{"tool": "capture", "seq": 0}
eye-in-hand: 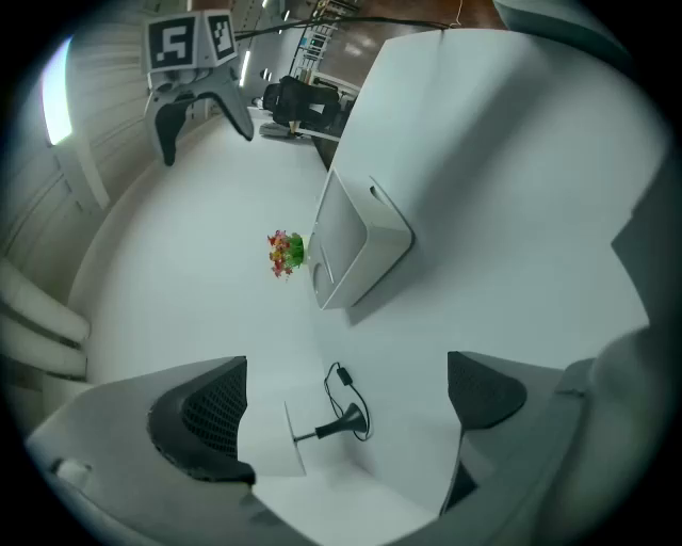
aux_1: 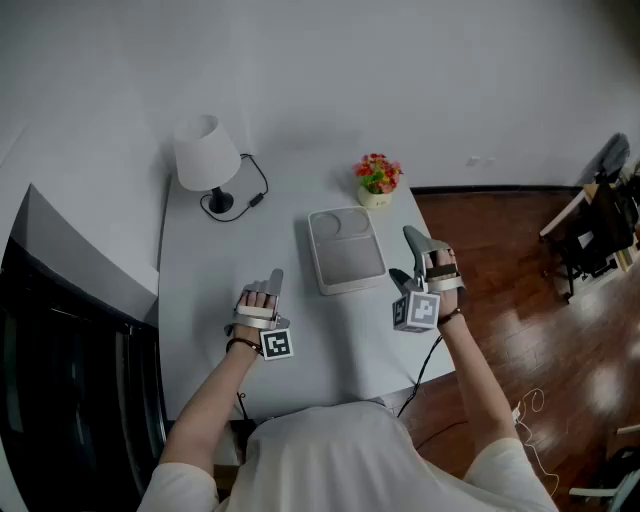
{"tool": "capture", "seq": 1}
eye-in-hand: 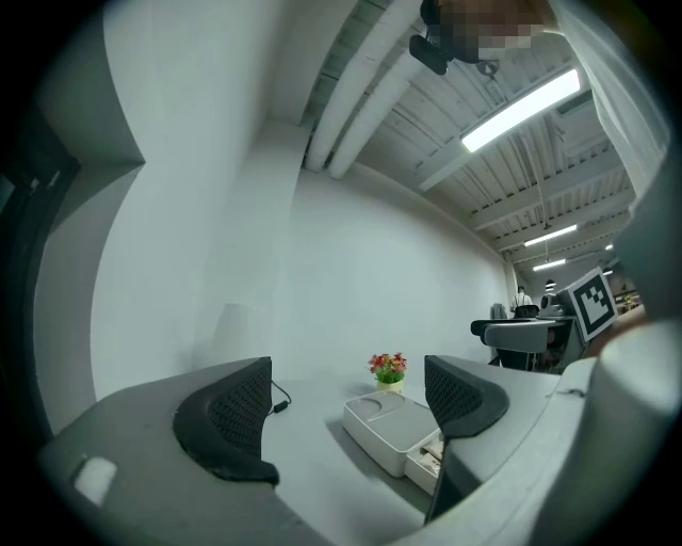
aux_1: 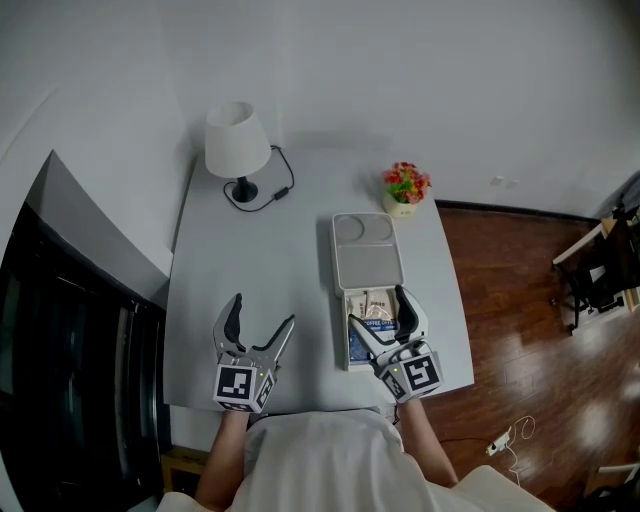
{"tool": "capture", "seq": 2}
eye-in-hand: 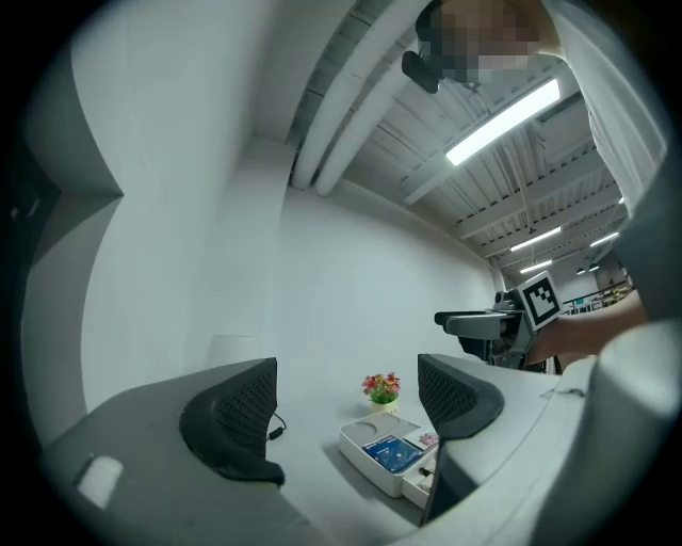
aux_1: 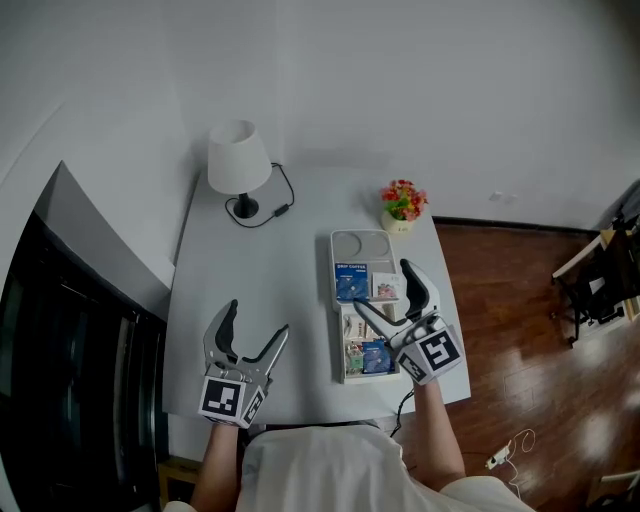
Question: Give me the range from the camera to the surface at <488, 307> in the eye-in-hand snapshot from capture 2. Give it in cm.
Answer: about 302.3 centimetres

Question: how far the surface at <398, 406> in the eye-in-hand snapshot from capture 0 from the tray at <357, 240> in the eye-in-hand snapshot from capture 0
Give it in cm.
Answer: about 32.1 centimetres

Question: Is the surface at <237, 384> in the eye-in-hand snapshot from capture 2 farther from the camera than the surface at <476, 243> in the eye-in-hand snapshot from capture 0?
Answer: no

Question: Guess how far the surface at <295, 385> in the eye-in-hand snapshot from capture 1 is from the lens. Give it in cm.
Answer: about 66.4 centimetres

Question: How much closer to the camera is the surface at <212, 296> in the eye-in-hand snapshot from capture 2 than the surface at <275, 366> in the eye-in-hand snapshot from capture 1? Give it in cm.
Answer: 20.7 centimetres

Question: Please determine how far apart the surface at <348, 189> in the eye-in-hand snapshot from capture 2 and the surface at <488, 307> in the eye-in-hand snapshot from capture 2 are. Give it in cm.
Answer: about 401.7 centimetres

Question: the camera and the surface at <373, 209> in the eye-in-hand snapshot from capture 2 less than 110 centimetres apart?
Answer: no

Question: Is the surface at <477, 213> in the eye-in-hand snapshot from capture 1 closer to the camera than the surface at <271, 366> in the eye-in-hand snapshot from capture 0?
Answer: no

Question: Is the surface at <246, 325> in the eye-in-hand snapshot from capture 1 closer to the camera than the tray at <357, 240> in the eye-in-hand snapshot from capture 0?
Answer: no

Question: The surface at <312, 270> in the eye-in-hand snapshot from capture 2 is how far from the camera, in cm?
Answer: about 121.0 centimetres

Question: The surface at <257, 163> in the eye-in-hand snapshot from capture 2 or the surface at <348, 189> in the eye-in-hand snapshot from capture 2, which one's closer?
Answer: the surface at <257, 163> in the eye-in-hand snapshot from capture 2

